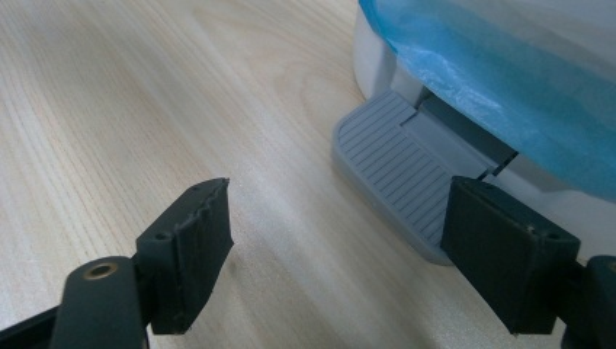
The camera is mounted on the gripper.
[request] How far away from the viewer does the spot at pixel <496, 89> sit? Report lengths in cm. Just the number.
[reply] 9
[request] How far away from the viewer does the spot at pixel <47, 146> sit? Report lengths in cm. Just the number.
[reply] 13
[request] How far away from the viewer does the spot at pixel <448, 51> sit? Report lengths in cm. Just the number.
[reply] 10
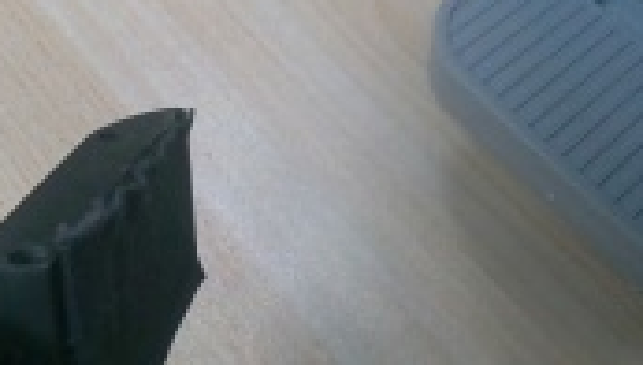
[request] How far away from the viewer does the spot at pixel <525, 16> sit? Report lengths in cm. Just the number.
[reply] 11
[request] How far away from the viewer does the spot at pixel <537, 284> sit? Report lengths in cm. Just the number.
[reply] 13
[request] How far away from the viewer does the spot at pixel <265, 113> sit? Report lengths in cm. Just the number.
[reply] 15
